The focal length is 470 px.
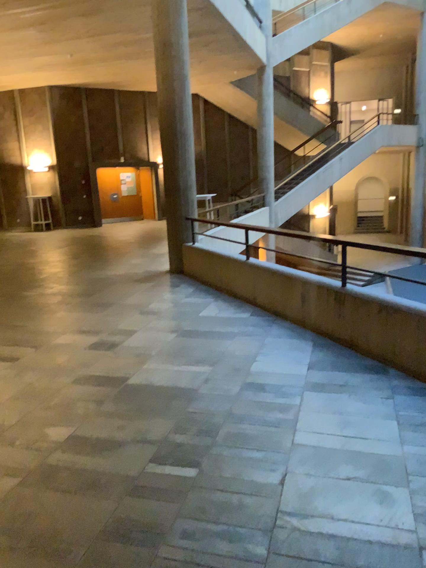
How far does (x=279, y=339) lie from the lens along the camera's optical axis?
4.50 m

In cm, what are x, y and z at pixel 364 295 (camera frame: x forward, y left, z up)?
(400, -129, -15)

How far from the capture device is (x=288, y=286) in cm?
499

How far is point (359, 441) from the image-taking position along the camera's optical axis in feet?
8.93

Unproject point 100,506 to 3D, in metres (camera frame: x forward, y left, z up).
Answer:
(2.29, 0.54, -1.11)

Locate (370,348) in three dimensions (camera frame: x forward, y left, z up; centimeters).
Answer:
(393, -132, -59)

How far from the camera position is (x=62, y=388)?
362cm

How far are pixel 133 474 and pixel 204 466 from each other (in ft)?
1.25

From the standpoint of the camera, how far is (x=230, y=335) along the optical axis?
4707mm

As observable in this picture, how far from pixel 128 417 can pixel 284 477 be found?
45.9 inches

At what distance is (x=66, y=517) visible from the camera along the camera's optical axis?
2221 millimetres

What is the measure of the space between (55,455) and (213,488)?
3.20ft

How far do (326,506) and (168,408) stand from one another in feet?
4.38

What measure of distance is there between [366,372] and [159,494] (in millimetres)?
1985

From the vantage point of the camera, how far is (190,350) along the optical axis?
4332 mm

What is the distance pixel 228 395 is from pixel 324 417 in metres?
0.71

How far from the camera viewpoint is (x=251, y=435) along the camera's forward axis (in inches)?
112

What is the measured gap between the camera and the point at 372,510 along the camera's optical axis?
2.17m
